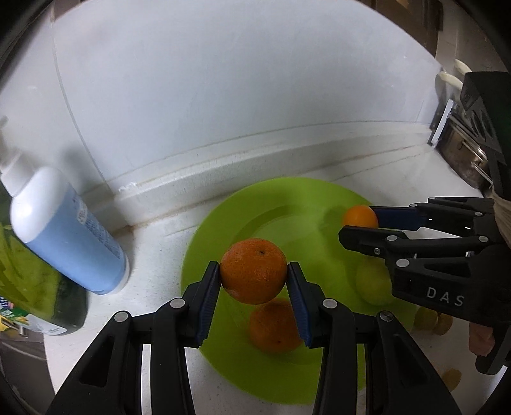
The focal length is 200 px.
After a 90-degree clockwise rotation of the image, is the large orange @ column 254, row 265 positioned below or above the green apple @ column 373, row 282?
Above.

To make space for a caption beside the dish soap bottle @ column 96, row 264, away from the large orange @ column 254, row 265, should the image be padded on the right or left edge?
Left.

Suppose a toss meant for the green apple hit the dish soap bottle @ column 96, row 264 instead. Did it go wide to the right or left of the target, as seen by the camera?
Left.

